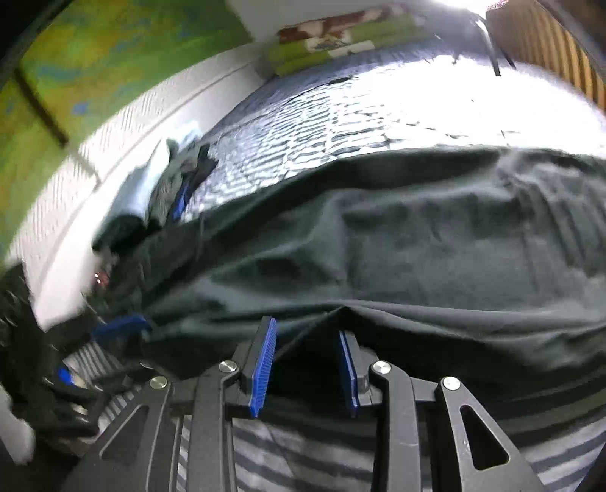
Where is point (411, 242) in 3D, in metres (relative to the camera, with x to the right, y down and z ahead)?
(0.081, -0.015, 0.162)

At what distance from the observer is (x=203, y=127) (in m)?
0.963

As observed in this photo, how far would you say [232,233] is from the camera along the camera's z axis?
25.3cm

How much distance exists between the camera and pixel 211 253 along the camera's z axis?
26.0 centimetres

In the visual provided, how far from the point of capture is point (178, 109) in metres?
0.795

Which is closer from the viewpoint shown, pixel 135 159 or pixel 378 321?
pixel 378 321

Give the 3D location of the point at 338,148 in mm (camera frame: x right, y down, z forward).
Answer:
(48, -159, 298)

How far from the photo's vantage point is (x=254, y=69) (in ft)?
3.910

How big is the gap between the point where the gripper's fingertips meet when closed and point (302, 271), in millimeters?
61

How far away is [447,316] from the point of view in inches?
4.12

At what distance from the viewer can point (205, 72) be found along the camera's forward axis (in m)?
0.852

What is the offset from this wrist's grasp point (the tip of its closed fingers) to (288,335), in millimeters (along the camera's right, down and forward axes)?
(-10, 6, 3)

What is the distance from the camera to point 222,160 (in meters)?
0.525

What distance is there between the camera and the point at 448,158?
0.174 metres

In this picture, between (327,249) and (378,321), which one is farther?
(327,249)

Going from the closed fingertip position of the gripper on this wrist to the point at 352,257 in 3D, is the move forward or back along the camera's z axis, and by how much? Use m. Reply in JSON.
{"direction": "forward", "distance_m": 0.048}

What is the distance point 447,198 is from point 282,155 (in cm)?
28.6

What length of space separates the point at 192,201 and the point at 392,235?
1.418 ft

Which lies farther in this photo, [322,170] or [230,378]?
[322,170]

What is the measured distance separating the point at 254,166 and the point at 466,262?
14.65 inches

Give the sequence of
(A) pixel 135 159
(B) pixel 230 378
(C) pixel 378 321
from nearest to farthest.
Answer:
1. (B) pixel 230 378
2. (C) pixel 378 321
3. (A) pixel 135 159

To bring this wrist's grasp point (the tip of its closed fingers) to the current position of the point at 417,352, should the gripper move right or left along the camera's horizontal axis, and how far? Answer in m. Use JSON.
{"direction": "right", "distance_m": 0.058}

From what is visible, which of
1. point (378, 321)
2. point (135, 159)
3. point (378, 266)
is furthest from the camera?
point (135, 159)

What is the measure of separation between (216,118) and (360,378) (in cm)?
133.9

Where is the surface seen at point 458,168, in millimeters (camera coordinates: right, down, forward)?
(144, -87, 170)

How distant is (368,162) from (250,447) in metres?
0.270

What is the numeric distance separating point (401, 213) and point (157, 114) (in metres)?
1.035
